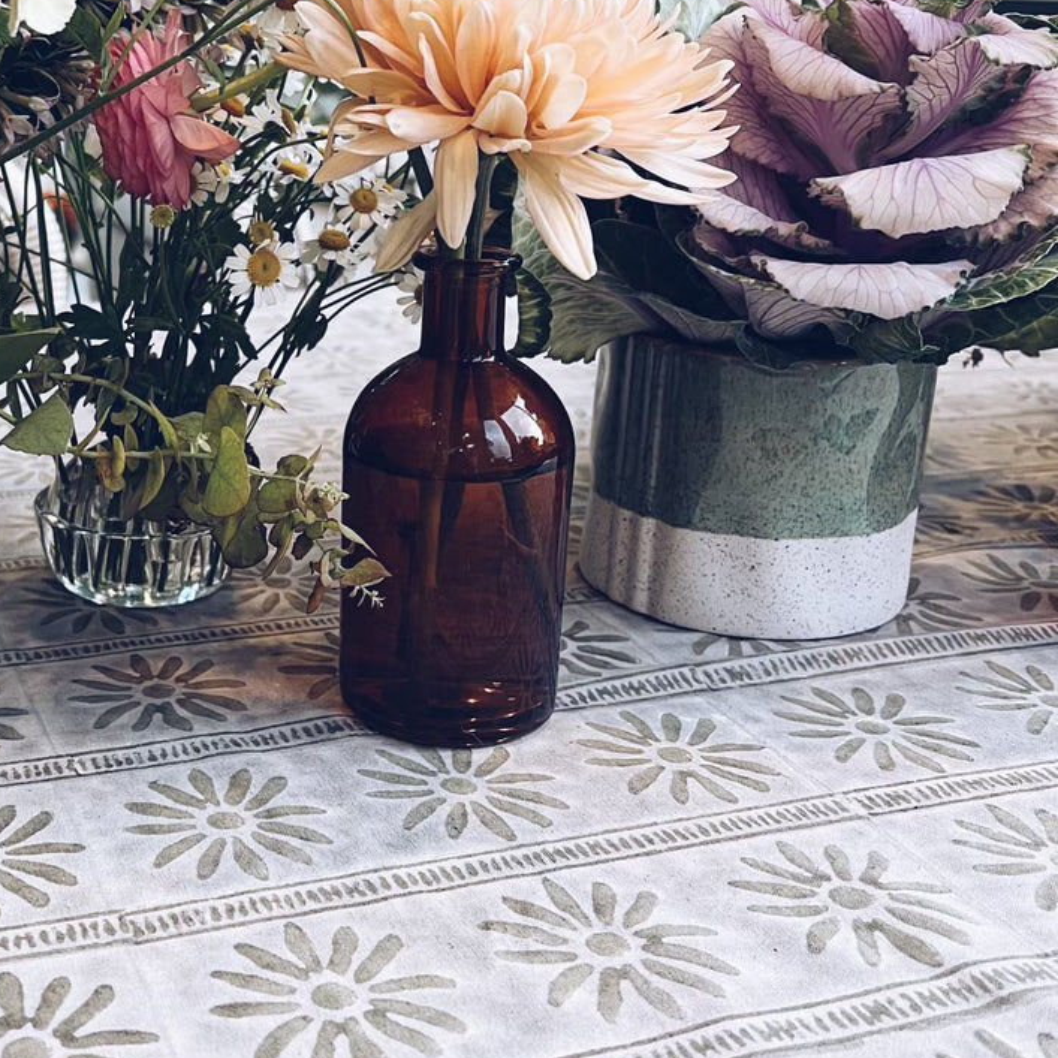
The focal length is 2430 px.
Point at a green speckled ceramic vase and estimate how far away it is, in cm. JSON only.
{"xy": [753, 487], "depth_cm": 78.2}
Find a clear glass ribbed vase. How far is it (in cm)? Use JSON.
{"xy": [121, 545], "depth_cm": 80.1}
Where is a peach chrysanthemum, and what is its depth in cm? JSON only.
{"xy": [509, 84], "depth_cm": 64.0}
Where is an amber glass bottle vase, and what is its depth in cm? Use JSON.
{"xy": [457, 526], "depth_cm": 70.5}
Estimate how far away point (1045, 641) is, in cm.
80.0
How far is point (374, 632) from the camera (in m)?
0.726
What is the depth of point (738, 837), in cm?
67.5
